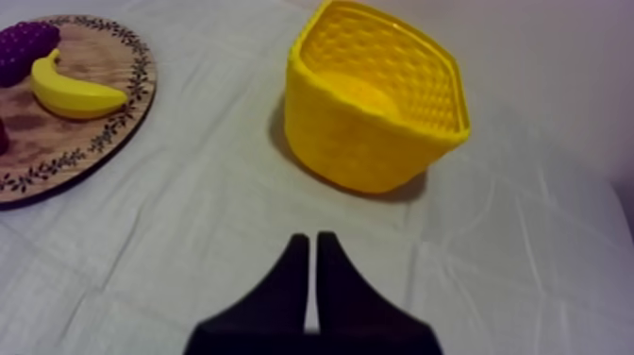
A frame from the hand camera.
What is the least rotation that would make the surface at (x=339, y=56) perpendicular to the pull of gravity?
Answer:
Roughly 81 degrees
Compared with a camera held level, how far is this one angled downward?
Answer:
Roughly 48 degrees
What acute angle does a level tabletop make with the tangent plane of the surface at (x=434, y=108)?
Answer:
Roughly 77 degrees
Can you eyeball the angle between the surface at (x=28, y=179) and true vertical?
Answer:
Roughly 83 degrees
